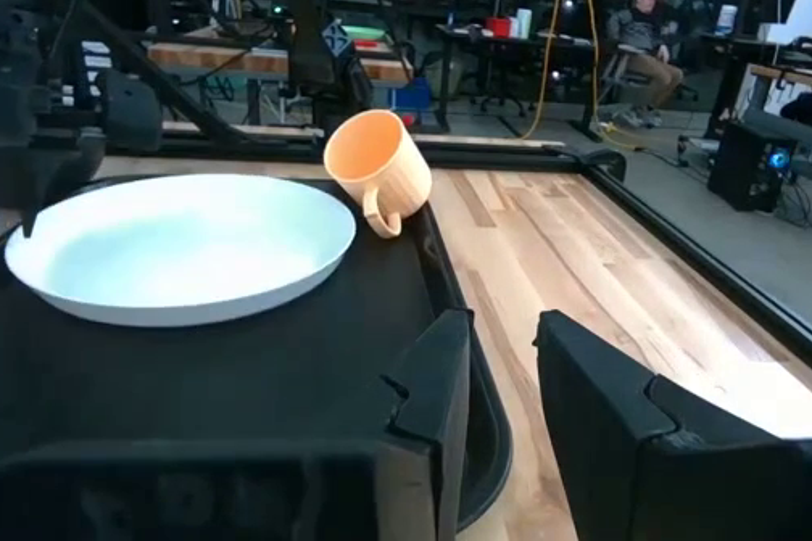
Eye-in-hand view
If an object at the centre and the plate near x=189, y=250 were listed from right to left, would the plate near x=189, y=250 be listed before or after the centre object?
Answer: after
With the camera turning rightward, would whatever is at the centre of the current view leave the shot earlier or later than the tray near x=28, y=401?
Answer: later
